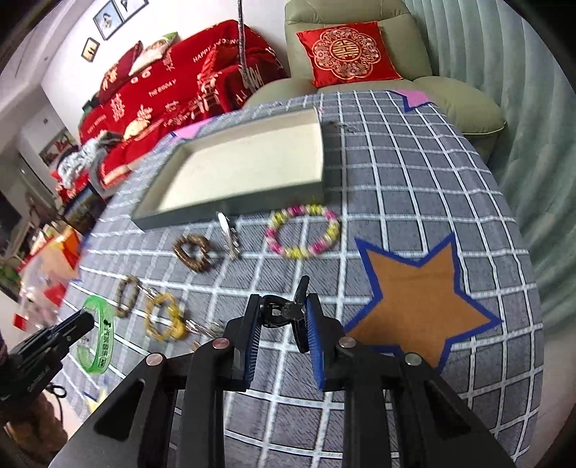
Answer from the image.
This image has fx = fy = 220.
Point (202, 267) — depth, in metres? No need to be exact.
The camera is 0.23 m from point (202, 267).
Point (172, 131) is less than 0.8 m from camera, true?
Nope
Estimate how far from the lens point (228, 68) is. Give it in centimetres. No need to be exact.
Somewhere near 79 cm.
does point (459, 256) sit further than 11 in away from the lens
Nope
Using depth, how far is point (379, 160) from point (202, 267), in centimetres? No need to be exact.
My estimate is 25 cm.
